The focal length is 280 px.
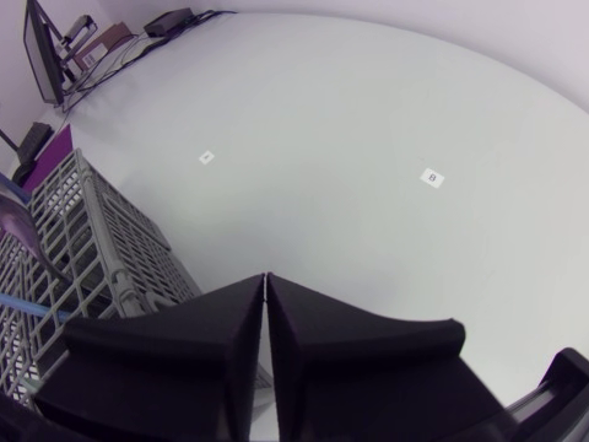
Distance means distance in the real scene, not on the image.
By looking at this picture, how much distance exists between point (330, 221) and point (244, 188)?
0.091 m

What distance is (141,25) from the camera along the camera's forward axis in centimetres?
118.1

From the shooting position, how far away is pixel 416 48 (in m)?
0.318

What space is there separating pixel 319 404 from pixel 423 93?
0.320m

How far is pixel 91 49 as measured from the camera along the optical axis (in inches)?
52.76

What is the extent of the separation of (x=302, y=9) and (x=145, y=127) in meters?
0.417

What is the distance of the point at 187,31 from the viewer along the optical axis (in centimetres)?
65.7

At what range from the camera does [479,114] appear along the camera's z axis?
23.4 centimetres

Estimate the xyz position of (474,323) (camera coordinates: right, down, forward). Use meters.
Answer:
(0.123, 0.070, 0.152)

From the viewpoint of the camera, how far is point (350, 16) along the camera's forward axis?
1.380 ft

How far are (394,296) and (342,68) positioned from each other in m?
0.293

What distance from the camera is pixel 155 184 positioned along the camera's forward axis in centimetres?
30.1

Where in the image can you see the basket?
[97, 259]

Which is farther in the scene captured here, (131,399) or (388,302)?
(388,302)

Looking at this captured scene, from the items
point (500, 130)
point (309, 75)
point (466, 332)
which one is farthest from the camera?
point (309, 75)

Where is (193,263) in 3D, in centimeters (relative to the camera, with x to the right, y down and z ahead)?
(-8.8, 3.8, 23.2)

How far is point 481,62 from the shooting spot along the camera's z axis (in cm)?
27.6

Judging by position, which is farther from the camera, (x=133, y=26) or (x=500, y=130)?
(x=133, y=26)
